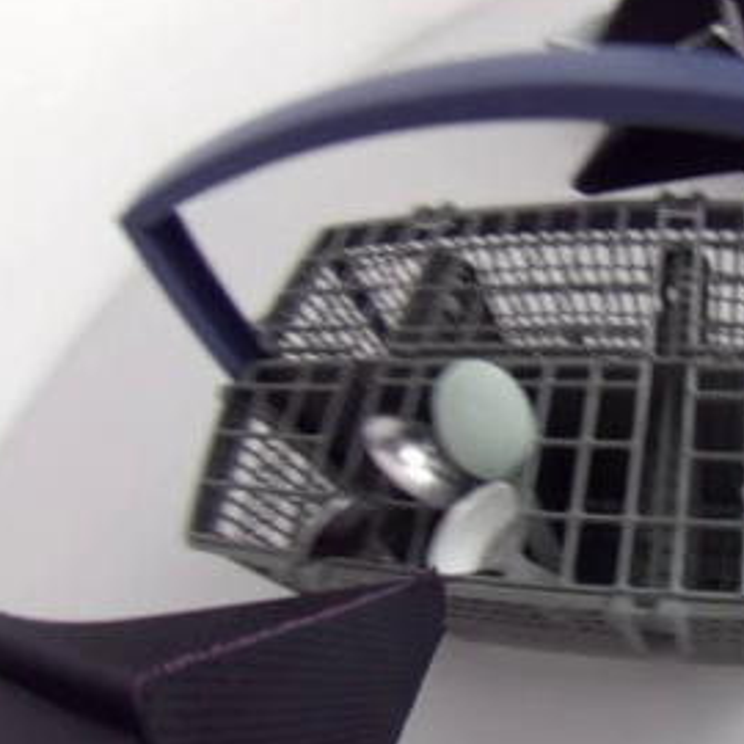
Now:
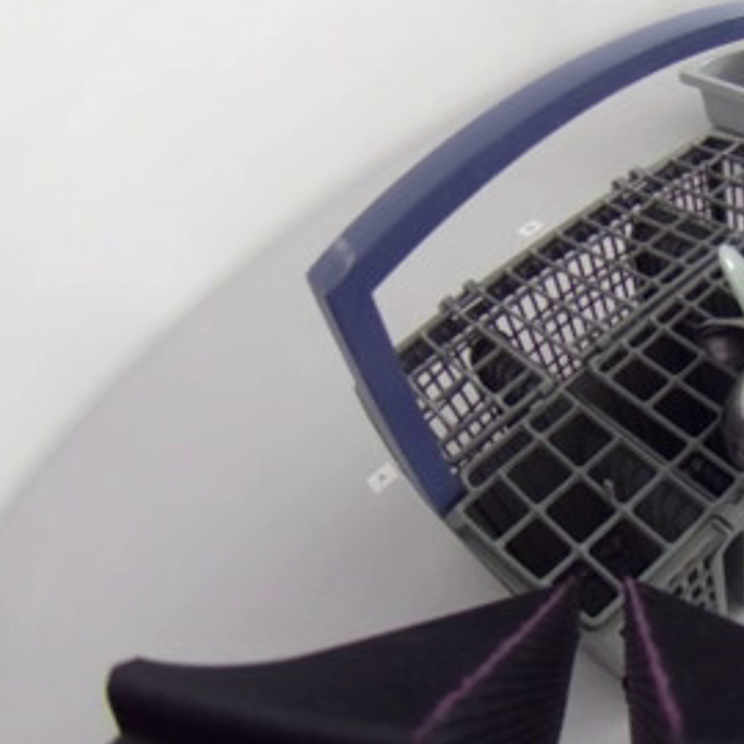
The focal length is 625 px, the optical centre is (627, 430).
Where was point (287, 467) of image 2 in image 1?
[174, 529]
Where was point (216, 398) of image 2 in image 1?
[96, 456]
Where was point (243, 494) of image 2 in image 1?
[136, 564]
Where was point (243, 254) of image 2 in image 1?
[107, 288]
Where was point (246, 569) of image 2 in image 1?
hidden
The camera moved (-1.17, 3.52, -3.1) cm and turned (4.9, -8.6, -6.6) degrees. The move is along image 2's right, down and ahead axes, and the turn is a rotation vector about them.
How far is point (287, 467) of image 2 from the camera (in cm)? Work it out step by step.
Same point in image 1: (174, 529)
Lens distortion: too large to triangulate
Depth ≈ 37.9 cm
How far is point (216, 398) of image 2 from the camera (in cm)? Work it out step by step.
Same point in image 1: (96, 456)
Lens distortion: too large to triangulate
Depth ≈ 44.0 cm
